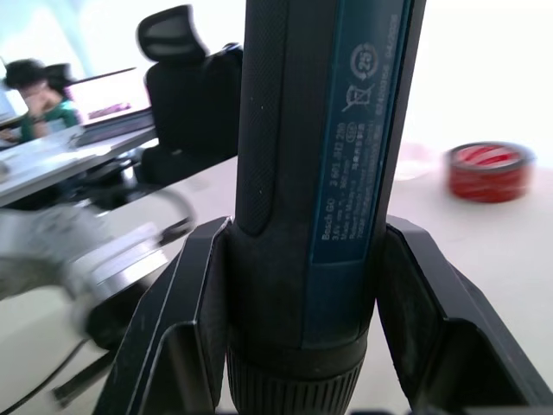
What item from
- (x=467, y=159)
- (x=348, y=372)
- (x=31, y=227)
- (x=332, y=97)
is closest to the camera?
(x=332, y=97)

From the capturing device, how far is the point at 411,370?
0.218ft

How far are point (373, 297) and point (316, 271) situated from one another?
21 mm

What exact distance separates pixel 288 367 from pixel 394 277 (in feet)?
0.10

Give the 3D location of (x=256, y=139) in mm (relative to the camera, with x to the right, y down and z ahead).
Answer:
(-4, -13, 68)

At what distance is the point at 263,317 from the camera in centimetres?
7.7

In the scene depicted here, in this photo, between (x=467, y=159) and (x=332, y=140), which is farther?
(x=467, y=159)

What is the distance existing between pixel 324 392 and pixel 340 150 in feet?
0.19

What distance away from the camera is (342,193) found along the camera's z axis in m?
0.07

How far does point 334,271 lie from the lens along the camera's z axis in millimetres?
71

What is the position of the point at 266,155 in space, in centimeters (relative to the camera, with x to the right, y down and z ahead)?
(-0.2, -1.0, 6.7)

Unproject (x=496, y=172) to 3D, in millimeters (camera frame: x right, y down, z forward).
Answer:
(315, -45, 480)

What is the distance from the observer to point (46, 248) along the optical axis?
252 millimetres

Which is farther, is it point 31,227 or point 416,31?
point 31,227

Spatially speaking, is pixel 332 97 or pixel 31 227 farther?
pixel 31 227

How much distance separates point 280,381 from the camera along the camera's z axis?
0.08 metres

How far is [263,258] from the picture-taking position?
72 millimetres

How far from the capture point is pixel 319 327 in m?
0.07

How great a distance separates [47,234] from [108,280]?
0.07m

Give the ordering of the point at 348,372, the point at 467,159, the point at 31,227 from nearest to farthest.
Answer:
the point at 348,372, the point at 31,227, the point at 467,159

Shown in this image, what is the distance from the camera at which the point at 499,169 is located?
478mm

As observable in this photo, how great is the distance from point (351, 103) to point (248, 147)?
22 mm
